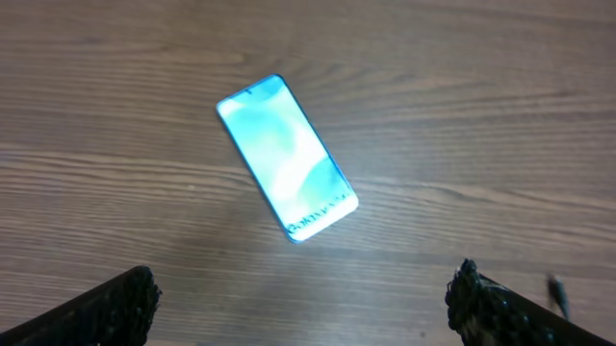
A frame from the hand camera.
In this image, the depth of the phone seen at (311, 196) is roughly 29.8 centimetres.
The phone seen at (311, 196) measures 7.3 centimetres across.
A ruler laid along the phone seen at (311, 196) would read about 15.7 centimetres.
